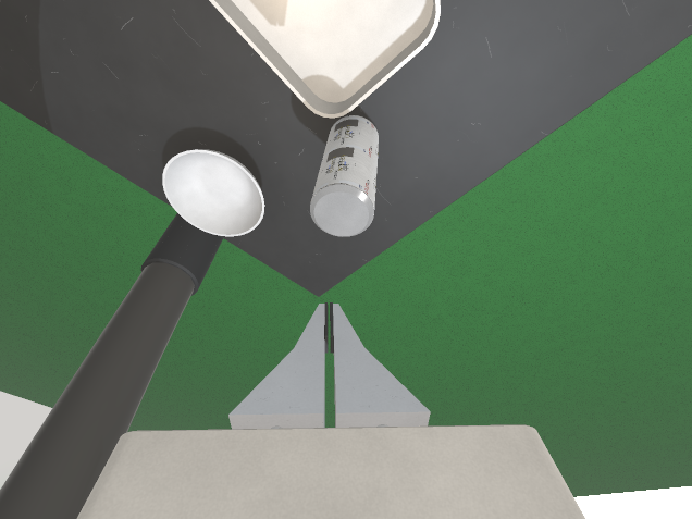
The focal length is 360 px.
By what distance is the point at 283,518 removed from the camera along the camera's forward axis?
0.292ft

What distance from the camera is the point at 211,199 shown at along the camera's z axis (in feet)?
1.509

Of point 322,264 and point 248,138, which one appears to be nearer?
point 248,138

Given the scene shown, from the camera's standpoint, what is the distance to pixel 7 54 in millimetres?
360

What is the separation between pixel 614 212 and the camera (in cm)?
133.9

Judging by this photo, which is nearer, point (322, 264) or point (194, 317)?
point (322, 264)

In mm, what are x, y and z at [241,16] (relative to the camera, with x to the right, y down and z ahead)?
(-90, -207, 311)

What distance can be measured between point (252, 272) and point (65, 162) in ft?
2.817

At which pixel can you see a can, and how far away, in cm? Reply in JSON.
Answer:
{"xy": [347, 178], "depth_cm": 28.6}

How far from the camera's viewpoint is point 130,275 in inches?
72.81

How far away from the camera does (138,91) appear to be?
1.231 ft

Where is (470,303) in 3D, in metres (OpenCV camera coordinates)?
(0.591, 0.209, 1.752)

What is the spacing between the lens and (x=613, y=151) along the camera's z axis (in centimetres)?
118.6

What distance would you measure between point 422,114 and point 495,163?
0.323 ft

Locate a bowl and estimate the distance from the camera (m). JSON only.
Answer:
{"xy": [213, 193], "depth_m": 0.453}

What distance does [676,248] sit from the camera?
4.677 ft

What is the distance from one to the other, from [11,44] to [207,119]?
195 millimetres

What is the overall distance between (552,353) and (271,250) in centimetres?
196.2
